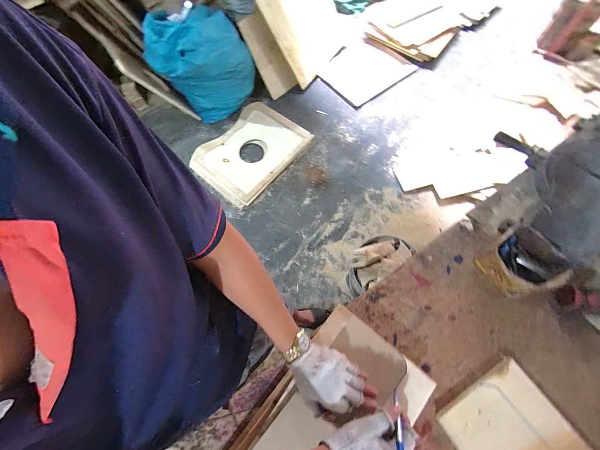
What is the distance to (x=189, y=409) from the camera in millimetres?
345

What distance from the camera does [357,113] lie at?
1.653 m

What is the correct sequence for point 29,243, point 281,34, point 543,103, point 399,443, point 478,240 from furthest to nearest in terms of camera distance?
point 281,34 → point 543,103 → point 478,240 → point 399,443 → point 29,243

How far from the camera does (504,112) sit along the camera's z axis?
4.592 feet

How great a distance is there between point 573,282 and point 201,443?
2.667 feet

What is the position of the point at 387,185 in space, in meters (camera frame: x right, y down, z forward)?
(0.502, -0.229, 1.475)

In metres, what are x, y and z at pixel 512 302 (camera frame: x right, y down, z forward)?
(0.453, 0.166, 0.548)

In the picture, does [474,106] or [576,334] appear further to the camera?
[474,106]

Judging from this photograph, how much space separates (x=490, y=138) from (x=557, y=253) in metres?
1.129

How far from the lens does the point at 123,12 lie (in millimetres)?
1587

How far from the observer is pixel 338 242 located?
138.8 cm

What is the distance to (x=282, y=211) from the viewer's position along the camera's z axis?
149.4 cm

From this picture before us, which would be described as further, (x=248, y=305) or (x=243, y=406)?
(x=243, y=406)

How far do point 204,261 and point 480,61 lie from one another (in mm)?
1890

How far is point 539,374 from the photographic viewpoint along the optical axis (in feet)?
1.642

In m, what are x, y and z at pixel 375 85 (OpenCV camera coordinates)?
(0.534, -0.982, 1.802)

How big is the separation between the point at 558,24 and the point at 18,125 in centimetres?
227.9

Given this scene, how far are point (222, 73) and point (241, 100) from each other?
0.220 m

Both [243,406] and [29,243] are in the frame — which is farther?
[243,406]

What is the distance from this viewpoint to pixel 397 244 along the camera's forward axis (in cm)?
106.0

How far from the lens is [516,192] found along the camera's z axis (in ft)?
2.075

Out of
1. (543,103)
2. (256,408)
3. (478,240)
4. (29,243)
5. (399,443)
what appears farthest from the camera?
(543,103)

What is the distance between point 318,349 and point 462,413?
290 mm
